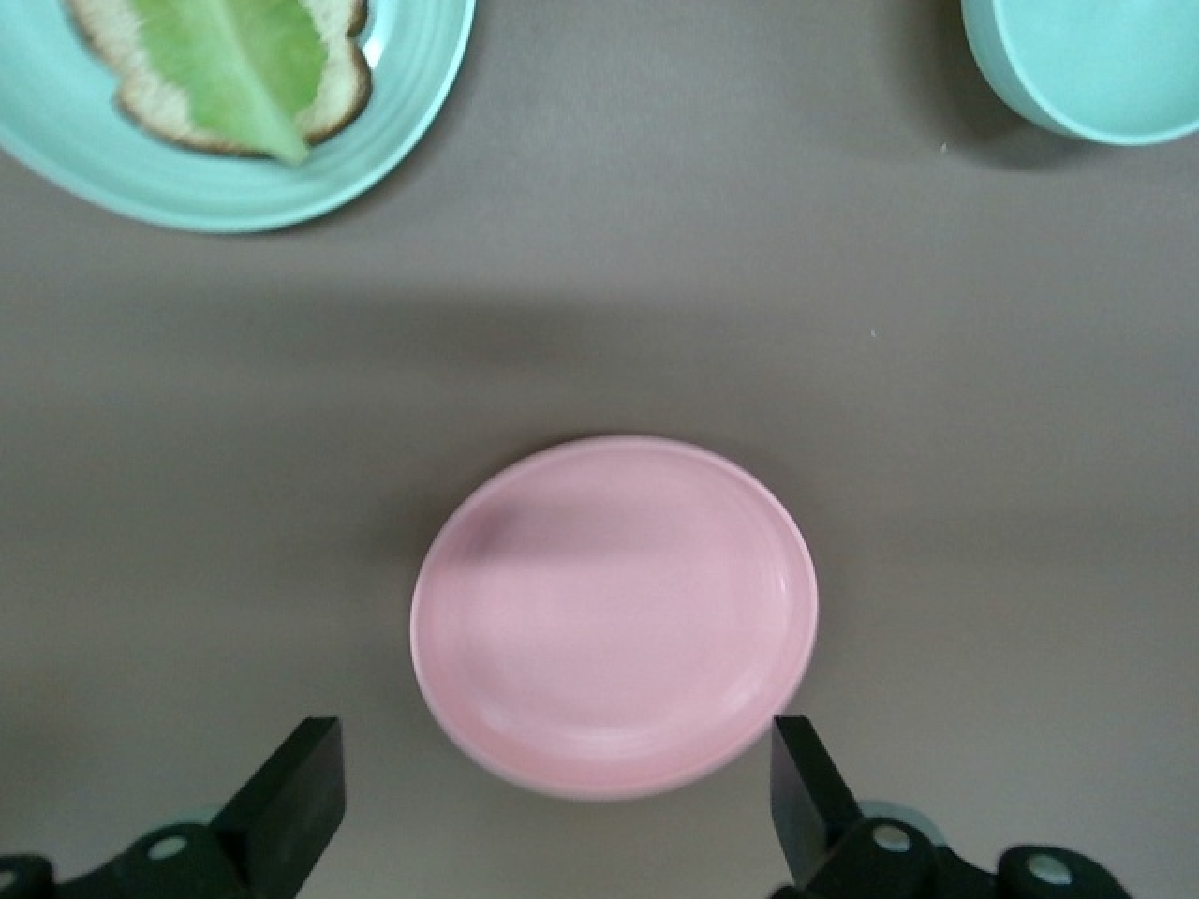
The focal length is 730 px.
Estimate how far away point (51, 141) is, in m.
0.267
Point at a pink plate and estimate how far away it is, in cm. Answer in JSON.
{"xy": [613, 604], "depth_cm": 37.1}
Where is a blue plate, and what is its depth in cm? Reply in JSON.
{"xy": [64, 130], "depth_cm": 26.8}
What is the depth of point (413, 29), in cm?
27.4
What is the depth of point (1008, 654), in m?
0.411
